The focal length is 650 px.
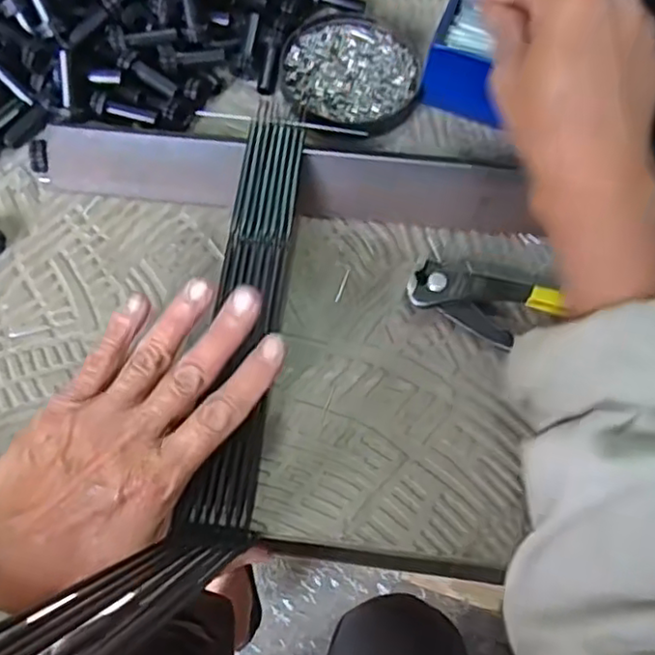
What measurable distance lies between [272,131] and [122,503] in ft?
0.668

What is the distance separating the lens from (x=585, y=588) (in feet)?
0.812

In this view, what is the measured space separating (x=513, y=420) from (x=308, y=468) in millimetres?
103

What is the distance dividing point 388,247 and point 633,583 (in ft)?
0.659

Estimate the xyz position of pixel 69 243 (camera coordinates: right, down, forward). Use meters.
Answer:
(-0.141, -0.045, 0.354)

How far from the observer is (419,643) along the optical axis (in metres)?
0.511

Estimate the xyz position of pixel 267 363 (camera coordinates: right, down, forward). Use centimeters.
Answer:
(-2.6, 1.6, 28.0)

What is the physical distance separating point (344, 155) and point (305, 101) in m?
0.057

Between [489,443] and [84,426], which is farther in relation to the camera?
[489,443]

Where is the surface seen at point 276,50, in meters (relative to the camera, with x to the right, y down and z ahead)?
(-0.031, -0.169, 0.397)

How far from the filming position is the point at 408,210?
1.207 ft

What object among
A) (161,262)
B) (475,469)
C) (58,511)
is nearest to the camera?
(58,511)

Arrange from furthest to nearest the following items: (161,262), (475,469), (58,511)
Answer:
(161,262)
(475,469)
(58,511)

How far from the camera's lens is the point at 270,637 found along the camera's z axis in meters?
1.002

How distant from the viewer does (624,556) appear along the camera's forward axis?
9.21 inches

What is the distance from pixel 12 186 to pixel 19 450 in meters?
0.162

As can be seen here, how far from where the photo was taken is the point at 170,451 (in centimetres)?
28.2

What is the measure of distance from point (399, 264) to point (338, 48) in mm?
151

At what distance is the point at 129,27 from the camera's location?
1.246 ft

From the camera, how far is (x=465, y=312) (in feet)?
1.100

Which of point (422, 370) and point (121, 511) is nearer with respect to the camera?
point (121, 511)

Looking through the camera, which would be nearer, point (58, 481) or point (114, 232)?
point (58, 481)

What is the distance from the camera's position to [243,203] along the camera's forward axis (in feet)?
1.117
